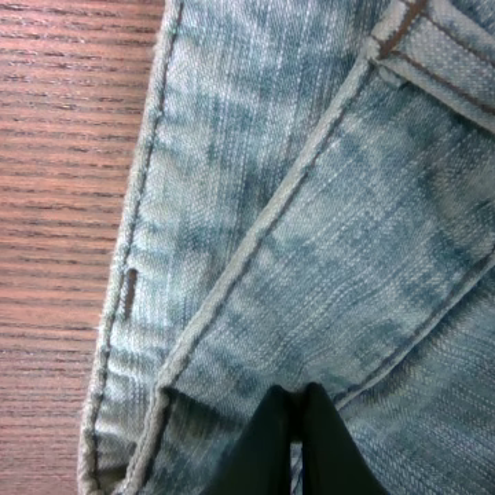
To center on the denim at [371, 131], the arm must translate right.
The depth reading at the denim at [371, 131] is 7 centimeters.
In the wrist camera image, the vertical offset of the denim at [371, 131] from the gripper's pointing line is 6 centimeters up.
